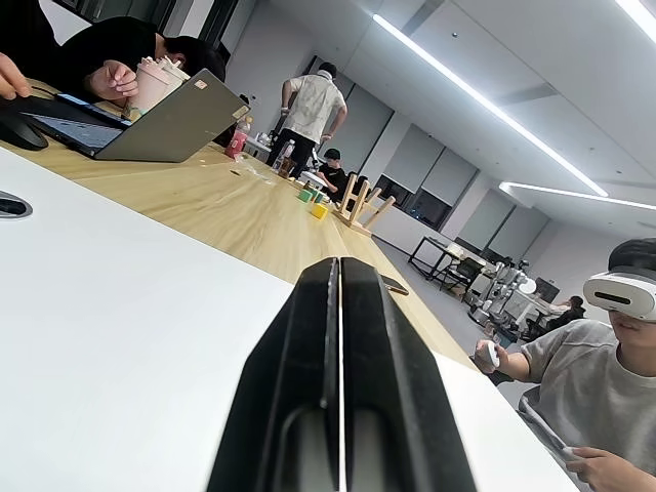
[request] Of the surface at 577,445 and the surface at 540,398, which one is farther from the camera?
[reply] the surface at 540,398
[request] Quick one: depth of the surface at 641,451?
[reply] ~652 millimetres
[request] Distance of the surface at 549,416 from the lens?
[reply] ~810 millimetres
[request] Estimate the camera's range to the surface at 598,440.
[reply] ~713 millimetres
